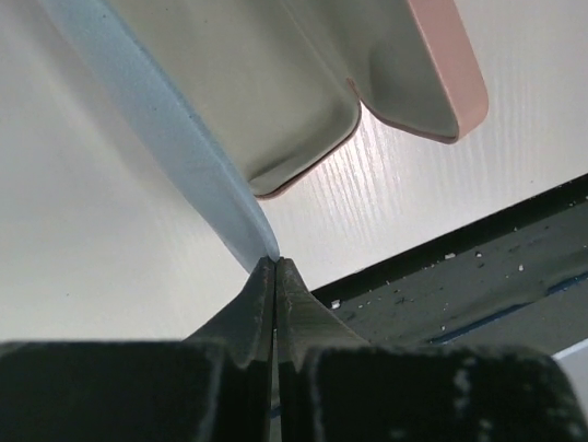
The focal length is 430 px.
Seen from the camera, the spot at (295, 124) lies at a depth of 0.205 meters.
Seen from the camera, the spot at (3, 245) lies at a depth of 0.186 meters.
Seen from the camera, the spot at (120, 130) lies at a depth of 0.183 meters.
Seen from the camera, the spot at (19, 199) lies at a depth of 0.181 meters.
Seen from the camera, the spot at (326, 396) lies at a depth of 0.032 meters.
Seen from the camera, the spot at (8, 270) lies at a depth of 0.190 meters.
